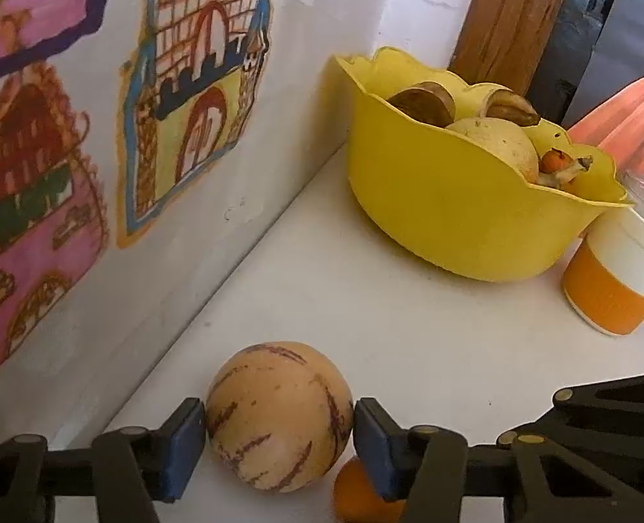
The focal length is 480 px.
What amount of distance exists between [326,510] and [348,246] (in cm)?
17.3

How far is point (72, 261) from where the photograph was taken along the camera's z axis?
0.312 feet

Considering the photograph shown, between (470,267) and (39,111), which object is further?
(470,267)

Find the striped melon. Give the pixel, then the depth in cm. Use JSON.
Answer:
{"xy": [279, 417], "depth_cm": 13.5}

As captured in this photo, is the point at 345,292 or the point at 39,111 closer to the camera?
the point at 39,111

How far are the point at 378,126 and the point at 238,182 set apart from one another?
98 millimetres

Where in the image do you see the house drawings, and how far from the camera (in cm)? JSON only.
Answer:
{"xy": [28, 116], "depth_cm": 6.6}

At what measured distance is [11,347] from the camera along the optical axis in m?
0.081

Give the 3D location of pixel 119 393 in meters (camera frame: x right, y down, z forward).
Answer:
(-0.073, 0.048, 0.160)

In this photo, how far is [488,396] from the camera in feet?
0.767

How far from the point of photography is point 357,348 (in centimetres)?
23.3

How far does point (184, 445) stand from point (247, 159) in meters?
0.124

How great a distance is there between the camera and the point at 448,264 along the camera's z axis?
28.9 centimetres

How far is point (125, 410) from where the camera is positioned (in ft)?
0.532

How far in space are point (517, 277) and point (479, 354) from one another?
73mm

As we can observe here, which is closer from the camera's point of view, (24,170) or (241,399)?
(24,170)

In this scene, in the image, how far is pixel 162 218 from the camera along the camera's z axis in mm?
136

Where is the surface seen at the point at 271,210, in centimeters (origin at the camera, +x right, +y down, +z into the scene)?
(-3.0, -3.0, 28.2)

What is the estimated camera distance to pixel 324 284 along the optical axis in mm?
264
